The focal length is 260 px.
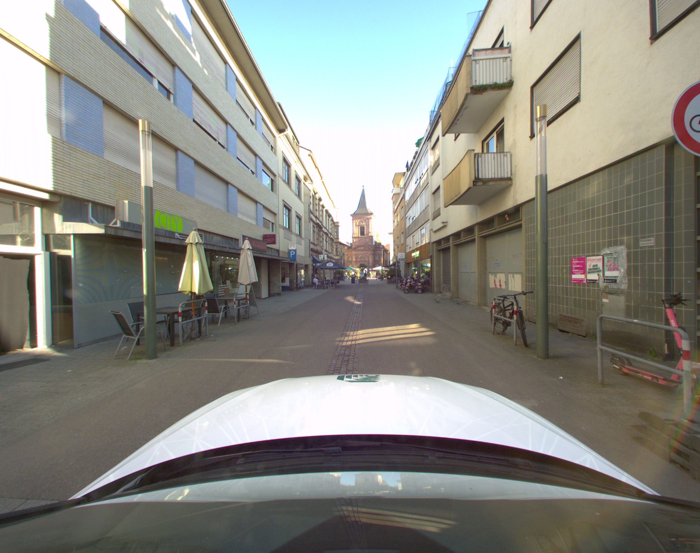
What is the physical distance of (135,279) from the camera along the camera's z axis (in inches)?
285

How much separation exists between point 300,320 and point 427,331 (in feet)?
13.4

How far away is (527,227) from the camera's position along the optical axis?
317 inches

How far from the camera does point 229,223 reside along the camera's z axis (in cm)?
1225

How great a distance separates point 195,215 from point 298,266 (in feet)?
48.6

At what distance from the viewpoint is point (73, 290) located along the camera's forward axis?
5599 millimetres

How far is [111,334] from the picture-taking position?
641 cm

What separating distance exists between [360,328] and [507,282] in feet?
20.7

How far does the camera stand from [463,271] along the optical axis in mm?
14603

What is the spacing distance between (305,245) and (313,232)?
571cm

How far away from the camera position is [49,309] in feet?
18.2

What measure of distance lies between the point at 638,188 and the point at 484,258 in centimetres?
704

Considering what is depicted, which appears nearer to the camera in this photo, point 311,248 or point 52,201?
point 52,201

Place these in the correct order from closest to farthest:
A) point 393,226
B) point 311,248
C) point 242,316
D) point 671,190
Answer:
point 671,190 → point 242,316 → point 311,248 → point 393,226

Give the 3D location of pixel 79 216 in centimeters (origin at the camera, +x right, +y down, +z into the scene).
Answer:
(-616, -130, 586)

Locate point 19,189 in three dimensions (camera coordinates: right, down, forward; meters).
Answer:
(-6.27, -1.57, 4.89)

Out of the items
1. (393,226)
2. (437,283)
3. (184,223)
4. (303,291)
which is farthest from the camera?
(393,226)

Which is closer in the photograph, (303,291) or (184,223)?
(184,223)

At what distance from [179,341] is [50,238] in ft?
11.1

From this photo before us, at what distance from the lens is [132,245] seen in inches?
278

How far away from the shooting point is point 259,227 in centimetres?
1567

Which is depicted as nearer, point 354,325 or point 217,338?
point 217,338

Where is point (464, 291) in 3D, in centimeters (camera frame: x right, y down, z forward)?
(609, 90, 1456)
